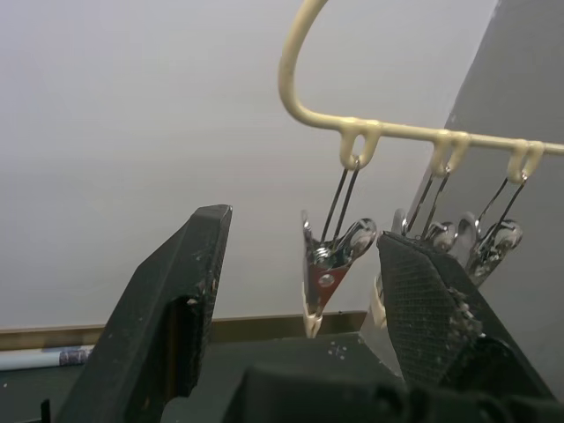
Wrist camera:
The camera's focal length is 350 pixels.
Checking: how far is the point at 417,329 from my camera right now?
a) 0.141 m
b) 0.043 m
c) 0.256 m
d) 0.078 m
d)
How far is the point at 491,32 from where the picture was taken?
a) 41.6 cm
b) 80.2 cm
b)
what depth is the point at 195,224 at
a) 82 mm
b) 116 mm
a)
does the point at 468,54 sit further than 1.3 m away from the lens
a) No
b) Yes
a)
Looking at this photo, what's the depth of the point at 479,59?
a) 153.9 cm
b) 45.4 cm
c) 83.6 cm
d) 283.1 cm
c)
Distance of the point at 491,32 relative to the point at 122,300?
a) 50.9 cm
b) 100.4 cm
b)
